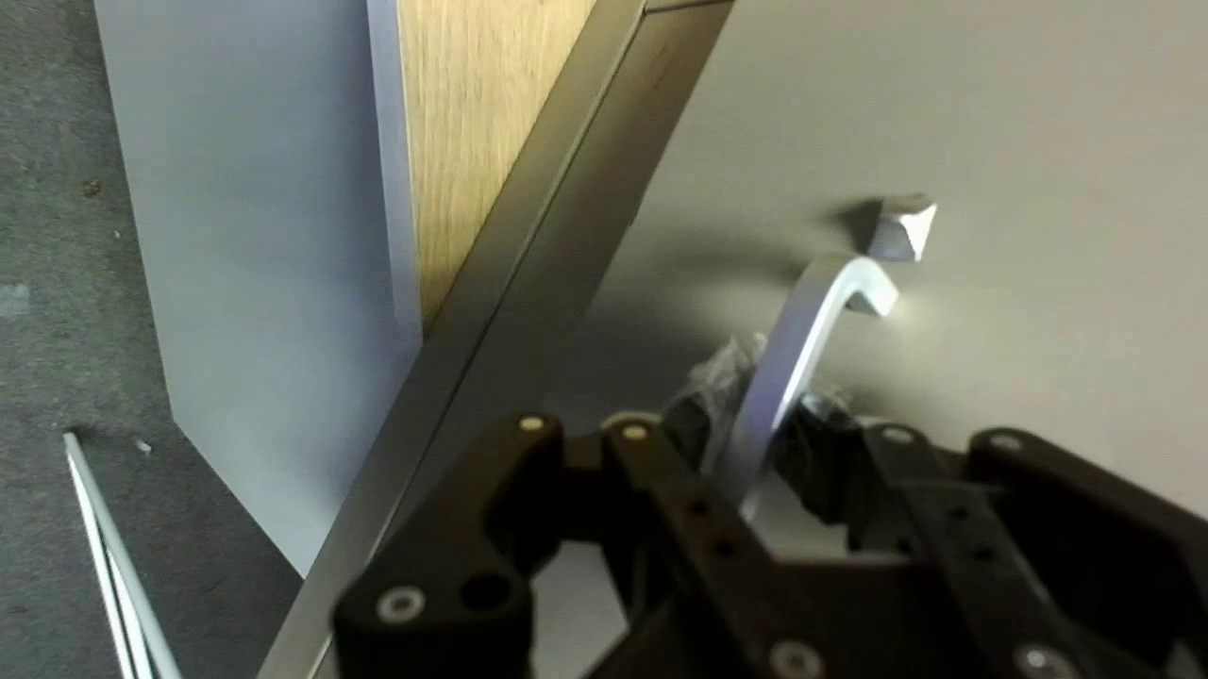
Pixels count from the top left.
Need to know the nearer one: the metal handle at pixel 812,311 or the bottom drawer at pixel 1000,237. metal handle
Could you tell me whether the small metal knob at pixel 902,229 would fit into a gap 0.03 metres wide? Yep
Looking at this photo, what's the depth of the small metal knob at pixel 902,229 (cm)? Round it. 18
